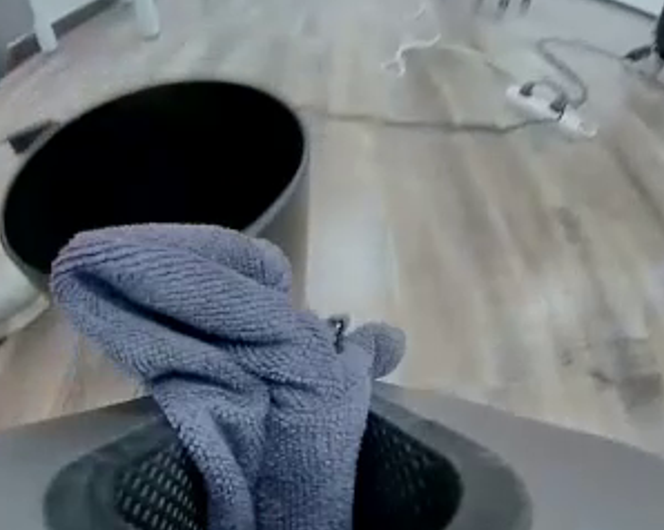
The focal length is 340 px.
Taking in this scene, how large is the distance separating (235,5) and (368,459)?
5.678ft

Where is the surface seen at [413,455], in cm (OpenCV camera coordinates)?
(1.9, 4.2, 7.2)

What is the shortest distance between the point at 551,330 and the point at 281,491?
1.561 ft

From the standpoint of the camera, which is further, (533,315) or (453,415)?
(533,315)

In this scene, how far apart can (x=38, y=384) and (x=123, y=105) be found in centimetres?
35.3

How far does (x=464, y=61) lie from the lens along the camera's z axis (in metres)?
0.948

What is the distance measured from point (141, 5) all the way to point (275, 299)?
1.428m

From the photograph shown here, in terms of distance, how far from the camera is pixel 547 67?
3.290 feet

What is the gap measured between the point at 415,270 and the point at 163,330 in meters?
0.430

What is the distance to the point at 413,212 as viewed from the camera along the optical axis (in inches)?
21.19

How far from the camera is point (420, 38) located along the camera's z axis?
103.8 cm

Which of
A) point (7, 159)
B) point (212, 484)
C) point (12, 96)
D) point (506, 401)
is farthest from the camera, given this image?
point (12, 96)

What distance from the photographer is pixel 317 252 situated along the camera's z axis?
47.5cm

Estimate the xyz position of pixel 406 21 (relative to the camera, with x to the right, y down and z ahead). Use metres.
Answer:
(0.334, -0.979, 1.162)

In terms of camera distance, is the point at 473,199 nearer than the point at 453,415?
No

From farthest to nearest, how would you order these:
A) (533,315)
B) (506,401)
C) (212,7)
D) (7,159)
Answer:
(212,7) → (7,159) → (533,315) → (506,401)

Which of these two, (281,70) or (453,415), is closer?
(453,415)

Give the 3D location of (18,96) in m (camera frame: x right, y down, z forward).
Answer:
(-1.000, -0.515, 0.722)

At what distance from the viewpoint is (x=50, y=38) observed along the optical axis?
0.924 m

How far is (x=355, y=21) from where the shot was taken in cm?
112.3

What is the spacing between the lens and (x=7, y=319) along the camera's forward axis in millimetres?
327

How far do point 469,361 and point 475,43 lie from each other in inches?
47.44

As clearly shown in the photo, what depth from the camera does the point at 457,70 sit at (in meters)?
0.894
